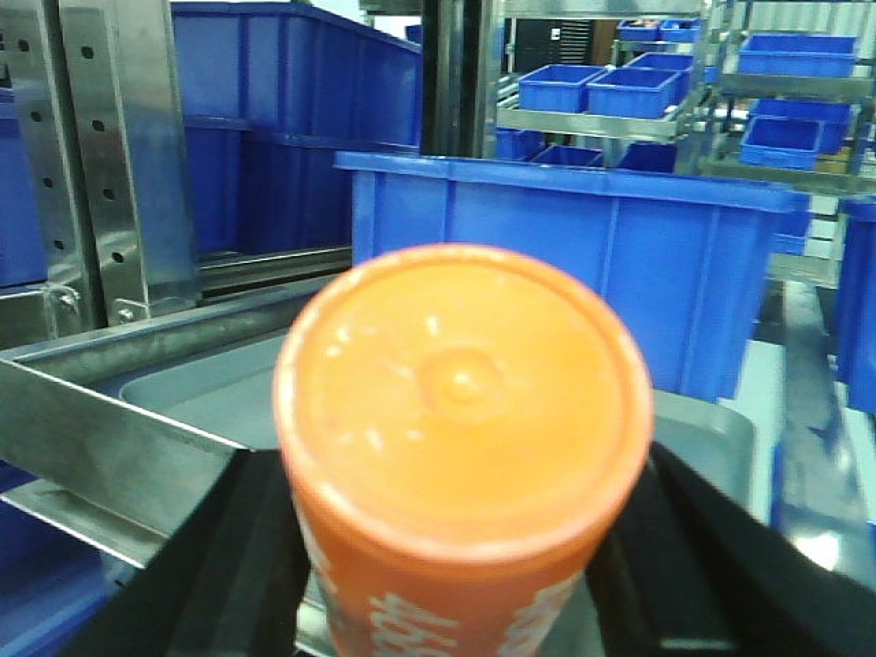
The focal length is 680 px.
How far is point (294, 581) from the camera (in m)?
0.101
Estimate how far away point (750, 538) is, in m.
0.083
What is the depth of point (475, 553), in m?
0.076
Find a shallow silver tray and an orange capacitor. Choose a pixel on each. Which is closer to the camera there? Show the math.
Shallow silver tray: pixel (205, 390), depth ≈ 45.8 cm
Orange capacitor: pixel (463, 397), depth ≈ 8.8 cm
Comparison: 8.8 < 45.8
Closer: orange capacitor
